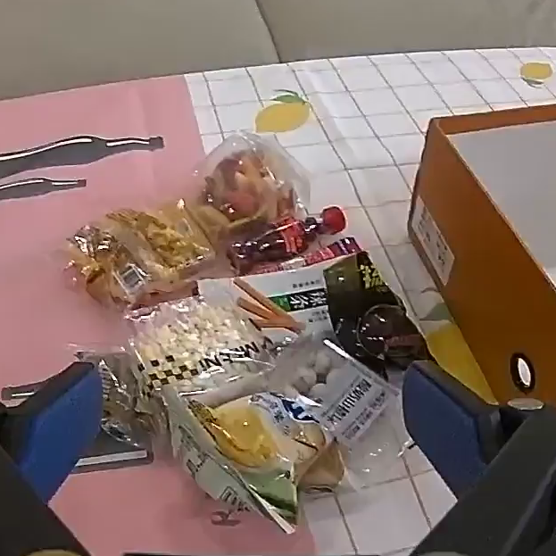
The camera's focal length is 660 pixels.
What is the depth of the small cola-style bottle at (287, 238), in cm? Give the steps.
Physical span ≈ 10.3 cm
Endpoints: (230, 262), (345, 215)
Apparent span = √((345 - 230)² + (262 - 215)²) = 124 px
Distance = focal length · physical span / apparent span = 660 · 10.3 / 124 = 54.8 cm
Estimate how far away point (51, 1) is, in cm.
87.1
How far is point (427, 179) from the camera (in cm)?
49.0
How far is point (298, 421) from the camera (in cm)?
36.5
